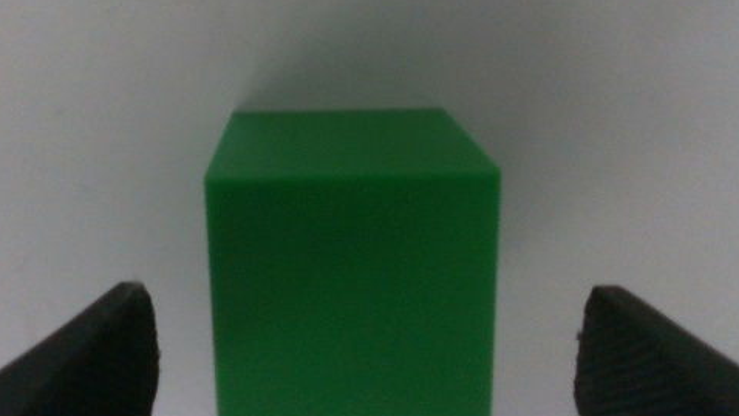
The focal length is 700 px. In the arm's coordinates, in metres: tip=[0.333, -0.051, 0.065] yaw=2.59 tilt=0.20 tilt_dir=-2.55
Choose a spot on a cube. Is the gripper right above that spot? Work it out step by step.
Cube: at (351, 263)
Where the gripper would land: (365, 340)
Error right in the image: about -0.003 m
Error up in the image: about 0.016 m
Image right, in the arm's axes = (cos(yaw), sin(yaw)) = (cos(2.59), sin(2.59)) = (-0.852, 0.524)
Image up, in the arm's axes = (-sin(yaw), cos(yaw)) = (-0.524, -0.852)
Move = error right * image right + error up * image up = -0.003 * (-0.852, 0.524) + 0.016 * (-0.524, -0.852) = (-0.006, -0.015) m
Goal = tip + move = (0.333, -0.051) + (-0.006, -0.015) = (0.327, -0.066) m
Length of the move = sqrt((-0.006)^2 + (-0.015)^2) = 0.016 m
Lined up (within 0.02 m)? 0.016 < 0.02, so yes
